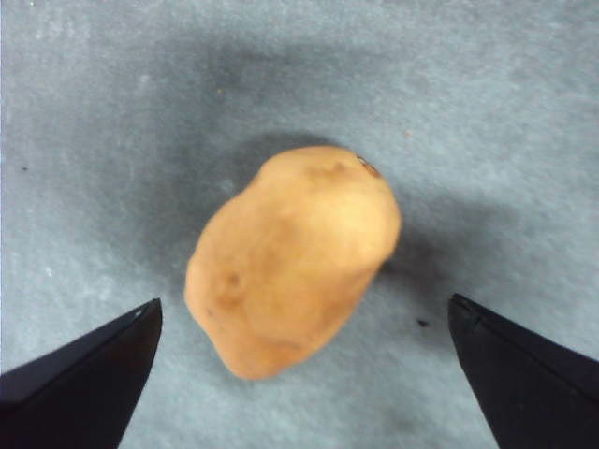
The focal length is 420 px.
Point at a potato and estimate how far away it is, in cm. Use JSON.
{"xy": [292, 257], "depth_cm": 13.8}
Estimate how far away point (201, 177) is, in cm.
21.6
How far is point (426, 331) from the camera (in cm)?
17.8
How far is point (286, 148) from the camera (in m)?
0.20
